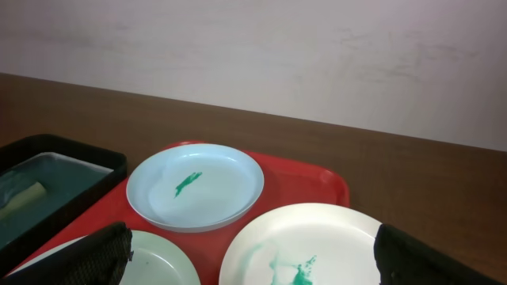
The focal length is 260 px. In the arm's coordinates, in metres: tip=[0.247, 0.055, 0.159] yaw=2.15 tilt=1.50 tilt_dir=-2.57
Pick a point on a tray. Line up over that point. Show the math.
Tray: pixel (301, 184)
Going straight down, the gripper lands: below the picture
Error right in the picture ~ 0.085 m
Error up in the picture ~ 0.252 m
Picture right, in the arm's axes = (cos(yaw), sin(yaw)) = (cos(2.15), sin(2.15)) = (-0.547, 0.837)
Picture up, in the arm's axes = (-sin(yaw), cos(yaw)) = (-0.837, -0.547)
Move = error right * picture right + error up * picture up = 0.085 * (-0.547, 0.837) + 0.252 * (-0.837, -0.547) = (-0.257, -0.067) m
Target = tip + move = (0.247, 0.055) + (-0.257, -0.067) = (-0.010, -0.012) m
Length of the move = sqrt((-0.257)**2 + (-0.067)**2) = 0.266 m
Lined up to begin with (within 0.02 m)? 0.266 >= 0.02, so no
